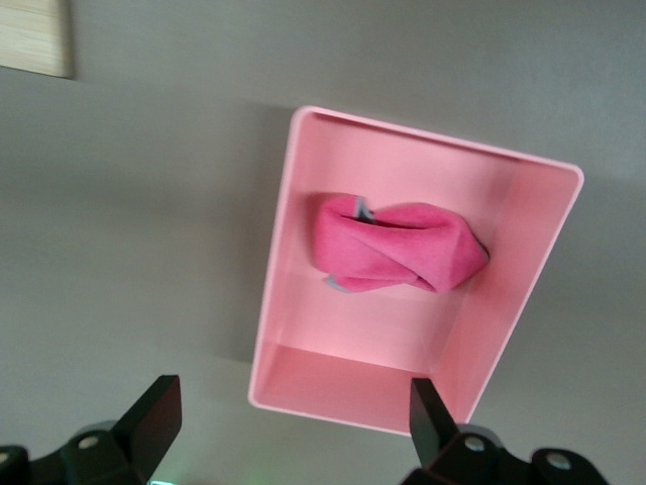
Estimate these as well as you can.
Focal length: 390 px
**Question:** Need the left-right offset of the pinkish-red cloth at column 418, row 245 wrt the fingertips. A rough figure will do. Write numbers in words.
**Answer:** Right by eleven centimetres.

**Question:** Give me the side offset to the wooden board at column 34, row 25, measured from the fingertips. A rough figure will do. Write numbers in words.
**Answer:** Left by twenty-seven centimetres.

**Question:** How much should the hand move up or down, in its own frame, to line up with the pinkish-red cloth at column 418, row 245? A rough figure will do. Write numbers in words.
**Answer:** Up by three centimetres.

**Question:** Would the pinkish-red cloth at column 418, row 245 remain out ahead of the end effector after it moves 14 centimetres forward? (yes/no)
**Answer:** Yes.

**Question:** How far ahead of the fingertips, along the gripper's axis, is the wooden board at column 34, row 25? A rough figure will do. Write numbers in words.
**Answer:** Twenty-four centimetres.

